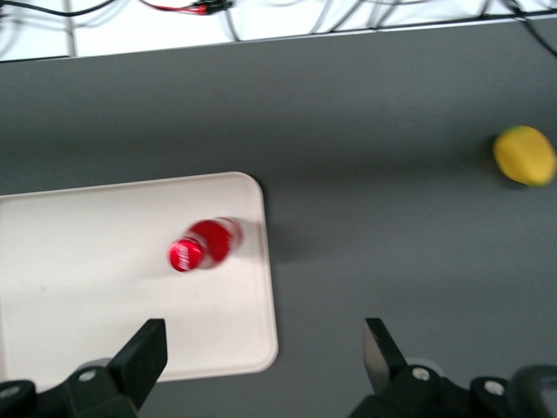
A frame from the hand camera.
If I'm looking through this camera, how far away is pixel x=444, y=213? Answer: It's 18.1 inches away.
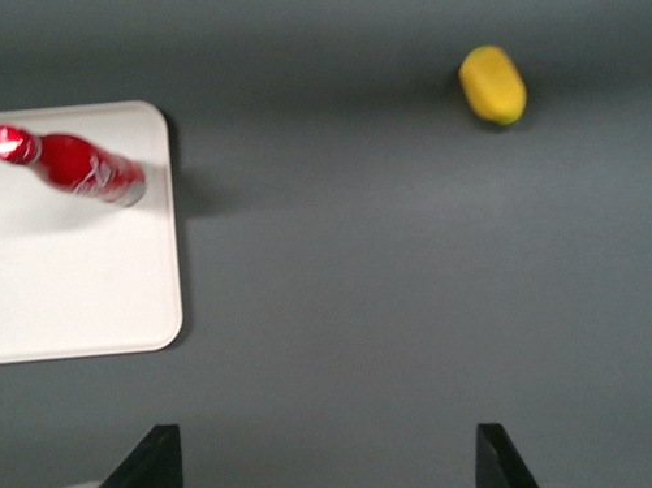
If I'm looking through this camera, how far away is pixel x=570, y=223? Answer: It's 21.2 inches away.
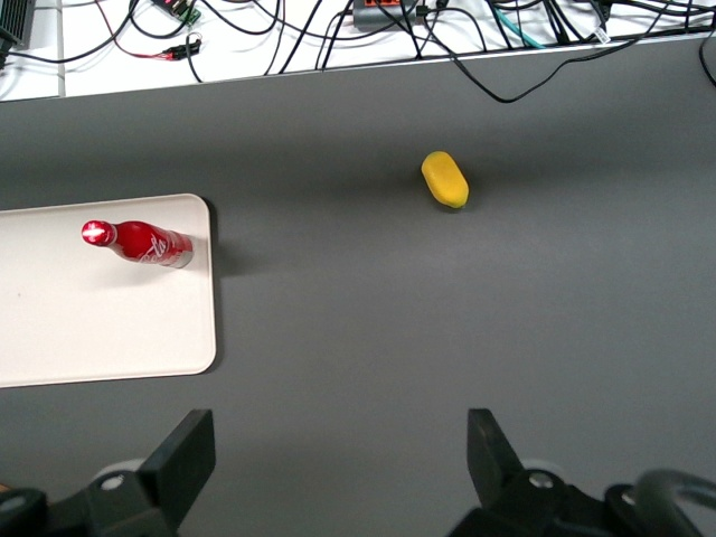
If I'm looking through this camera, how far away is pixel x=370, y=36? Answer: It's 26.1 inches away.
